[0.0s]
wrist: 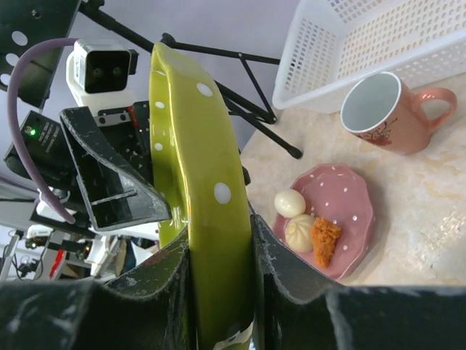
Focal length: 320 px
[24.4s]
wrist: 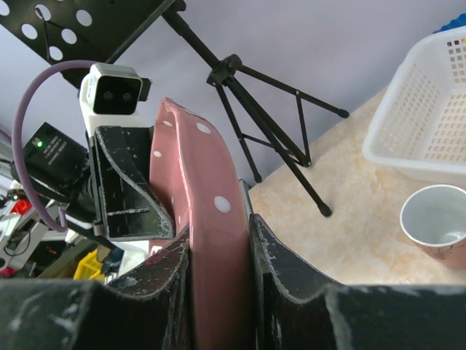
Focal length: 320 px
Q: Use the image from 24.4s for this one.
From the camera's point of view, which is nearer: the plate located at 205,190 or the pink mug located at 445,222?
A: plate
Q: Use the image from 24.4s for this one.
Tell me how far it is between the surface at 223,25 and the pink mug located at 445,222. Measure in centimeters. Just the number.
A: 50.7
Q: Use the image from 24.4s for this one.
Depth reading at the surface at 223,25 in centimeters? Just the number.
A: 61.2
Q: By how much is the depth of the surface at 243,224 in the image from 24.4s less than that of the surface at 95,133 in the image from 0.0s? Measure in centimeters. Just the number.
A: 13.6
